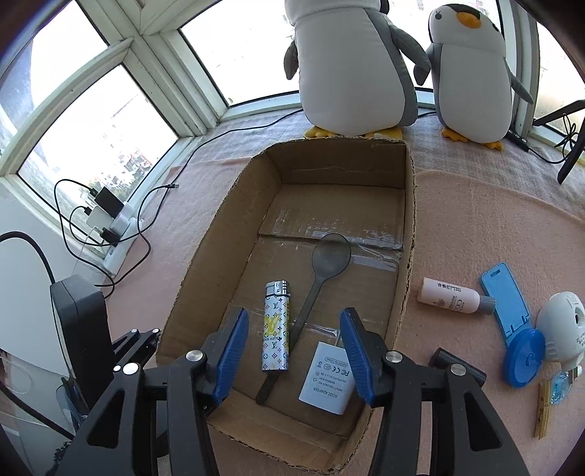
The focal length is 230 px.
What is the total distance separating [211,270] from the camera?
0.676ft

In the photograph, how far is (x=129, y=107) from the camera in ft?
1.162

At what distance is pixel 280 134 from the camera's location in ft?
1.210

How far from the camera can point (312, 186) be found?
26.1 centimetres

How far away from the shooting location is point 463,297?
0.137 meters

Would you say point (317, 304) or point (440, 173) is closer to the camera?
point (317, 304)

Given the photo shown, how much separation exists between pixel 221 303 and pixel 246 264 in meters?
0.050

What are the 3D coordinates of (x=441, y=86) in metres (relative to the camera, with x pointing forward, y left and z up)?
(0.185, -0.193, 0.219)

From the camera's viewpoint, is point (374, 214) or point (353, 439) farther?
point (374, 214)

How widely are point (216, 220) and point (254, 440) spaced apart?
18.7 centimetres

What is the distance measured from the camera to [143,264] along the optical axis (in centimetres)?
32.8

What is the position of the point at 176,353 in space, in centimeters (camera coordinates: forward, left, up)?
(17.1, 10.5, -8.8)

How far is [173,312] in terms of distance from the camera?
0.172 metres

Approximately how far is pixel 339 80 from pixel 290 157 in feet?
0.426

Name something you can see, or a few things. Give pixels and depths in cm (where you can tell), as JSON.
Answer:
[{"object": "open cardboard box", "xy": [219, 227], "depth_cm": 21.0}, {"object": "wooden clothespin", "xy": [544, 406]}, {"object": "grey plastic spoon", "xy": [331, 256], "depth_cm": 20.9}, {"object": "blue phone stand", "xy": [508, 311]}, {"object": "white patterned lighter", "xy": [276, 330], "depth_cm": 18.0}, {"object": "white bottle", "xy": [452, 298], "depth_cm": 14.1}]

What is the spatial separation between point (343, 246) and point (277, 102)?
39.6 cm

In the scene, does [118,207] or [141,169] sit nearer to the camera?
[118,207]

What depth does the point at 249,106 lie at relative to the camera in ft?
1.499
